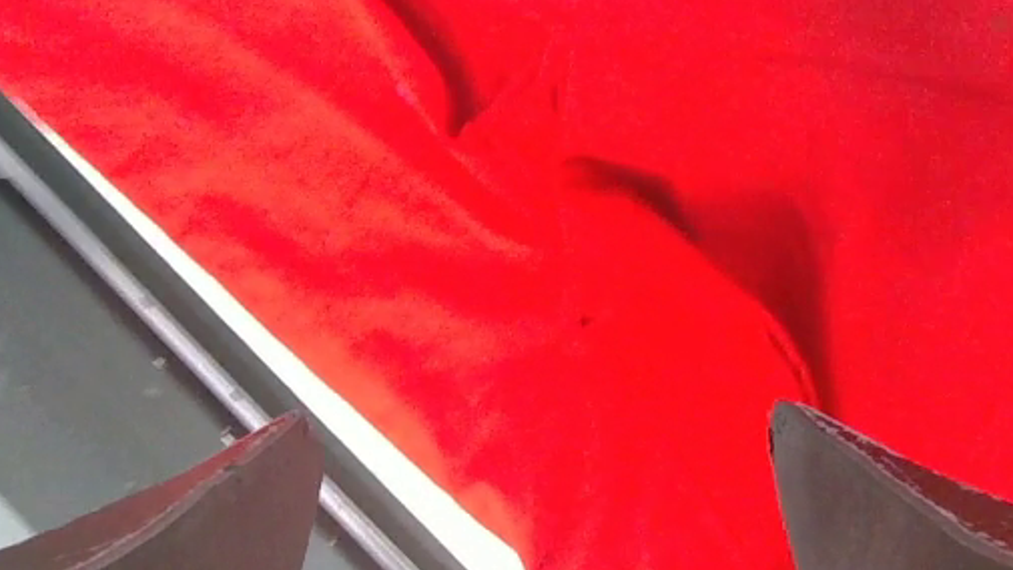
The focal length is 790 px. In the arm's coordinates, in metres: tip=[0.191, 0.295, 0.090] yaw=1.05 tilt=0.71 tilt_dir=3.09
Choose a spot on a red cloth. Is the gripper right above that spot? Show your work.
Red cloth: at (596, 149)
Spot straight below the gripper: (652, 323)
Gap right in the picture ~ -0.017 m
Gap up in the picture ~ 0.048 m
Picture right, in the arm's axes = (cos(yaw), sin(yaw)) = (cos(1.05), sin(1.05)) = (0.498, 0.867)
Picture up, in the arm's axes = (-sin(yaw), cos(yaw)) = (-0.867, 0.498)
Move = gap right * picture right + gap up * picture up = -0.017 * (0.498, 0.867) + 0.048 * (-0.867, 0.498) = (-0.050, 0.009) m
Goal = tip + move = (0.191, 0.295) + (-0.050, 0.009) = (0.141, 0.304) m
Distance to move = sqrt((-0.050)**2 + 0.009**2) = 0.051 m
Lined up (within 0.02 m)? 0.051 >= 0.02, so no
